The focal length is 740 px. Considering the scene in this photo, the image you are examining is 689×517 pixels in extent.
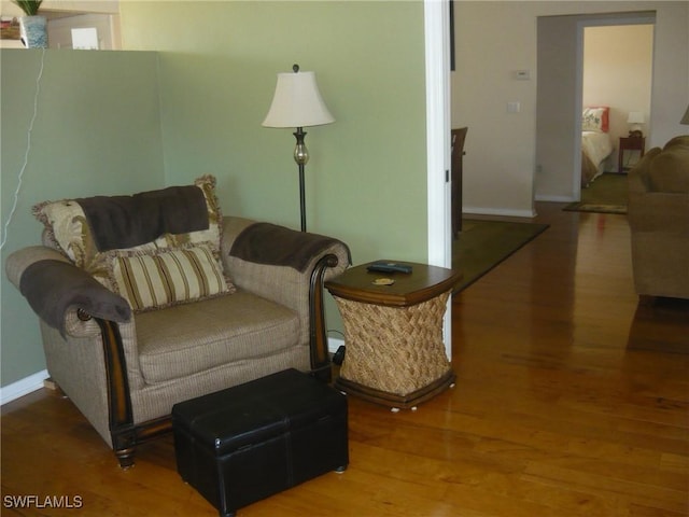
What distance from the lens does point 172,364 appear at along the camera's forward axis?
2.75m

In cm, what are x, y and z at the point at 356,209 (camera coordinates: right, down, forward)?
(6, -24, 362)

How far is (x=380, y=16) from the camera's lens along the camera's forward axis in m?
3.35

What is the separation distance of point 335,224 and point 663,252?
1959mm

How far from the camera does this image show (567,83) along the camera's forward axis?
7.95 m

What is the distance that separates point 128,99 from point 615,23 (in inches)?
229

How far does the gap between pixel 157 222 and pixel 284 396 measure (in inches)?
45.7

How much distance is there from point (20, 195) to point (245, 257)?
1.05 m

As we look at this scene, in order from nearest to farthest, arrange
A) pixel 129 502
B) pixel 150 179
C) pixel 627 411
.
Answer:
pixel 129 502 < pixel 627 411 < pixel 150 179

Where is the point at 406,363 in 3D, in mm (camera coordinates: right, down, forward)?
(257, 436, 3068)

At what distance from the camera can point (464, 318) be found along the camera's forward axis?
14.1ft

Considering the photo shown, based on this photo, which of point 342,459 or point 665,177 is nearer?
point 342,459

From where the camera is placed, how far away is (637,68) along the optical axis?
10078 mm

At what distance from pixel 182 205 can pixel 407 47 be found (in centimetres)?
124

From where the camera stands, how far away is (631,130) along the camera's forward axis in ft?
33.3

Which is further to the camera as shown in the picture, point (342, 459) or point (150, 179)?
point (150, 179)

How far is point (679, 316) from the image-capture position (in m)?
4.24

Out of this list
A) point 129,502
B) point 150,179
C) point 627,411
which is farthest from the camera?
point 150,179

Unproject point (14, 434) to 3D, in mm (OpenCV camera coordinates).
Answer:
(-1346, 718, 3016)

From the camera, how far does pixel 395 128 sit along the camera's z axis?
11.2 ft

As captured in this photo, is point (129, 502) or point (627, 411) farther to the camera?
point (627, 411)

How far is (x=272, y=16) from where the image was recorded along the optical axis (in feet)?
12.0

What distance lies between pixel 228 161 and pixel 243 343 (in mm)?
1376
